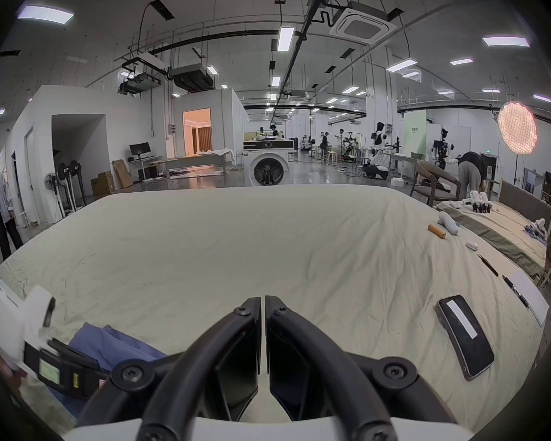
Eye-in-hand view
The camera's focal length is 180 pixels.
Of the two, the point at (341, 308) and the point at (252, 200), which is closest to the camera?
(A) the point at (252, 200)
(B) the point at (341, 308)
B
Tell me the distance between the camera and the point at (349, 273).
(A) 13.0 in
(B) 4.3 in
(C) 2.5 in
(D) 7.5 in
A
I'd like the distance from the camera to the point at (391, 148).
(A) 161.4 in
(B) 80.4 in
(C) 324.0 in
A
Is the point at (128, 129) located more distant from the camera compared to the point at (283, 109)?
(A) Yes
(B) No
B
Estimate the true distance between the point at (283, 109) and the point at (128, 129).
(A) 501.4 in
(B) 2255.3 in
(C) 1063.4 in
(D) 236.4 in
D
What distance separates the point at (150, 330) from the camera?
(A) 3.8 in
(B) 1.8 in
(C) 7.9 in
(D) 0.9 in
C
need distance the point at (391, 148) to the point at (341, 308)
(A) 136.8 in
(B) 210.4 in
B
